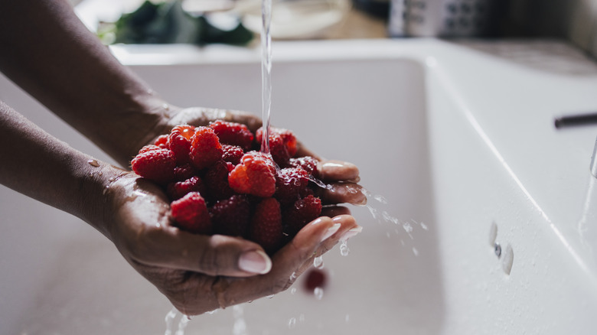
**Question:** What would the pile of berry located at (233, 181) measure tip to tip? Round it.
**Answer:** About 0.11 m

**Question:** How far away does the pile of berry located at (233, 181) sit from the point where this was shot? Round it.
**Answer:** About 0.47 m

